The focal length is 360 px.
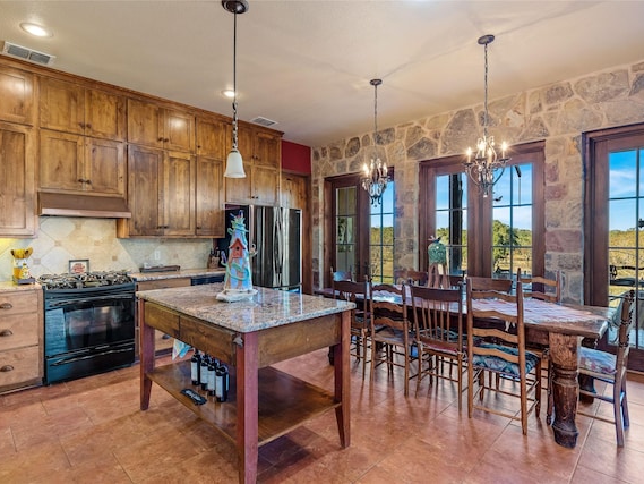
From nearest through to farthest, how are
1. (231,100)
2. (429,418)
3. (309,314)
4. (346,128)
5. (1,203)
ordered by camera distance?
(309,314) < (429,418) < (1,203) < (231,100) < (346,128)

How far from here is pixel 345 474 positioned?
6.47 ft

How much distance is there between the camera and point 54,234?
357 centimetres

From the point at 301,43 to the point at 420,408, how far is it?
9.69 feet

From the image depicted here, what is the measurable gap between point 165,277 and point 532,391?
3.56m

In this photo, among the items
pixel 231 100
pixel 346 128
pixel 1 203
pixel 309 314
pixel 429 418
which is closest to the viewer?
pixel 309 314

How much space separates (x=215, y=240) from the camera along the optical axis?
4.80 meters

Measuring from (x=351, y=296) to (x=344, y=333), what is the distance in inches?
42.5

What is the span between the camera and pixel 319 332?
2.04m

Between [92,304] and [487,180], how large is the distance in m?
3.64

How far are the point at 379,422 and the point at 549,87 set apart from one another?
3.60 m

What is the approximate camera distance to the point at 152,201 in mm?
3988

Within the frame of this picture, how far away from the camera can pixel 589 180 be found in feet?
11.8

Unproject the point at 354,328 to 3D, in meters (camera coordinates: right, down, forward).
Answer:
(0.30, 0.79, 3.32)

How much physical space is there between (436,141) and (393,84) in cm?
120

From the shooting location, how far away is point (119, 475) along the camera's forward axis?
6.34 feet

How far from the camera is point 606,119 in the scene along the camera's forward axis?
11.2 ft

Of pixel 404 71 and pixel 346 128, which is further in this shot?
pixel 346 128

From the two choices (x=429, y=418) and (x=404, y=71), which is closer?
(x=429, y=418)

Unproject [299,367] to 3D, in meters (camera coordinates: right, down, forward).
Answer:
(-0.22, 1.23, 3.51)

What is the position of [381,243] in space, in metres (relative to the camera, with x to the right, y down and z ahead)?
(0.87, 0.02, 5.29)

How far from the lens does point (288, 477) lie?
1.95 meters

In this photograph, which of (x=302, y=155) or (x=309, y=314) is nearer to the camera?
(x=309, y=314)
